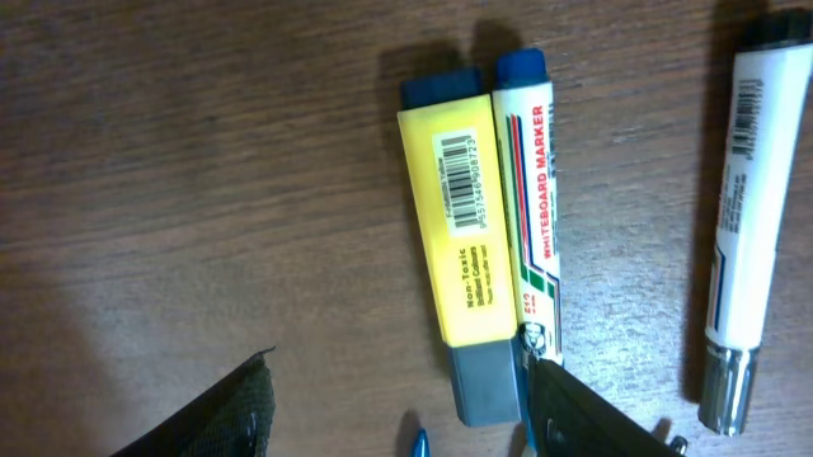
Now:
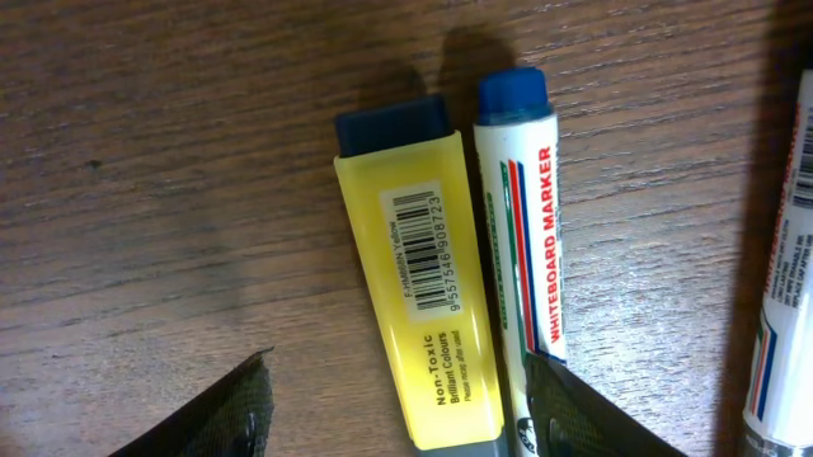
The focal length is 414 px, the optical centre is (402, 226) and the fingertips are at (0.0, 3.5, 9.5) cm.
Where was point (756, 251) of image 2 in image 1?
[710, 195]
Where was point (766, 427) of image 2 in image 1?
[721, 335]
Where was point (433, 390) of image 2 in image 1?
[465, 294]
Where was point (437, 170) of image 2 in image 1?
[474, 120]
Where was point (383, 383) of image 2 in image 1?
[419, 303]
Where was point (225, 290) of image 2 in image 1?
[301, 222]
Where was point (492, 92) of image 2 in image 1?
[503, 65]
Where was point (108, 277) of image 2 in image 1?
[209, 210]
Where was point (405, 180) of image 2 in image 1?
[451, 127]
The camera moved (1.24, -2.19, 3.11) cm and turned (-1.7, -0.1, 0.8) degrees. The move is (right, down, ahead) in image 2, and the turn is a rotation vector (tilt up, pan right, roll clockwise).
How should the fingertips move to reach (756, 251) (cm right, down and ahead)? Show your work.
In image 1: (710, 195)
Lens distortion: small
Corrected for the turn = (710, 195) rotated by (1.7, 0.1, -0.8) degrees = (711, 178)
Parallax in y = 178 − 251 = -73 px
Pixels from centre = 178 − 226 = -48 px
Depth = (focal length × move down − pixels from centre × move ahead) ÷ parallax = (414 × (-2.19) − (-48) × 3.11) ÷ (-73) = (-906.66 − (-149.28)) ÷ (-73) = -757.38 ÷ (-73) = 10.4 cm
Right of the camera = (x − centre x) × depth ÷ focal length = (756 − 402) × 10.4 ÷ 414 = 8.9 cm
Down from the camera = (y − centre y) × depth ÷ focal length = (251 − 226) × 10.4 ÷ 414 = 0.6 cm
From the fingertips = (right, down, depth) − fingertips = (8.9, 0.6, 10.4) − (0.0, 3.5, 9.5) = (8.9, -2.9, 0.9) cm
Between the fingers? no
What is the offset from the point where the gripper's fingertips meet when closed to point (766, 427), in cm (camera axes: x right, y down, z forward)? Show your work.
In image 1: (721, 335)
Lens distortion: small
Corrected for the turn = (721, 335) rotated by (1.7, 0.1, -0.8) degrees = (721, 318)
Parallax in y = 318 − 427 = -109 px
Pixels from centre = 318 − 226 = 92 px
Depth = (focal length × move down − pixels from centre × move ahead) ÷ parallax = (414 × (-2.19) − 92 × 3.11) ÷ (-109) = (-906.66 − 286.12) ÷ (-109) = -1192.78 ÷ (-109) = 10.9 cm
Right of the camera = (x − centre x) × depth ÷ focal length = (766 − 402) × 10.9 ÷ 414 = 9.6 cm
Down from the camera = (y − centre y) × depth ÷ focal length = (427 − 226) × 10.9 ÷ 414 = 5.3 cm
From the fingertips = (right, down, depth) − fingertips = (9.6, 5.3, 10.9) − (0.0, 3.5, 9.5) = (9.6, 1.8, 1.4) cm
Between the fingers? no
